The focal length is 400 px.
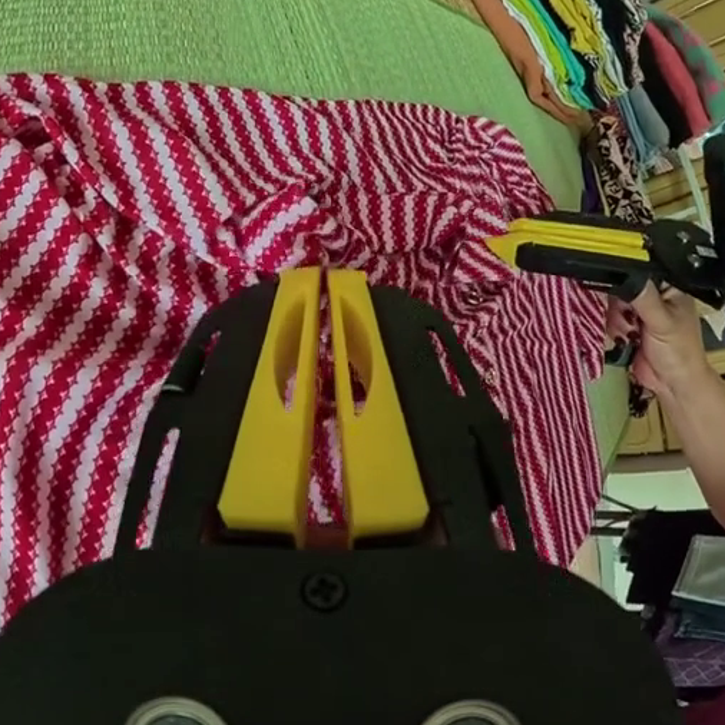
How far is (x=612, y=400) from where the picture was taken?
62.9 centimetres

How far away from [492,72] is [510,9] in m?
0.190

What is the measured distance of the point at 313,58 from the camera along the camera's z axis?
28.2 cm

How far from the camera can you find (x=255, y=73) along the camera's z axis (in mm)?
243

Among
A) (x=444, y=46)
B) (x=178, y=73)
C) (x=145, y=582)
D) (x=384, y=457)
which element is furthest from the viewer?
(x=444, y=46)

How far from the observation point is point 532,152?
586 mm

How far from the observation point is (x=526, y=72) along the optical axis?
593mm

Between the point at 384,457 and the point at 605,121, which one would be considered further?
the point at 605,121

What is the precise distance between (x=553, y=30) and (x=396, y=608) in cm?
84.6

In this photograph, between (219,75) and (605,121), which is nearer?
(219,75)

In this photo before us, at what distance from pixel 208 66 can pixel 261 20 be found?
3.42 inches

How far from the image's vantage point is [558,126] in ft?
2.406

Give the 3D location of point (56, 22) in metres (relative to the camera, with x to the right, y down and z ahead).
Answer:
(-0.191, -0.204, 0.140)

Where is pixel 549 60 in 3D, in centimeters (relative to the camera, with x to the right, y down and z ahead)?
(36.2, -52.9, 55.4)

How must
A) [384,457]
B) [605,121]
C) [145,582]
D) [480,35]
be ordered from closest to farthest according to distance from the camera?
[145,582], [384,457], [480,35], [605,121]

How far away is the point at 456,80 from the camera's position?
1.479ft

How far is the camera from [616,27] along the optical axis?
0.452 m

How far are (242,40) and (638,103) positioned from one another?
1326 millimetres

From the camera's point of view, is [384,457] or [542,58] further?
[542,58]

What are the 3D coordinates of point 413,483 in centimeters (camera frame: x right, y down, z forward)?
(0.9, 2.3, 7.3)

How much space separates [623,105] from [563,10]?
690 mm

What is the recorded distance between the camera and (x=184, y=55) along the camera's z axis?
0.667 ft

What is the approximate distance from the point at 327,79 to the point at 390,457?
0.342 metres
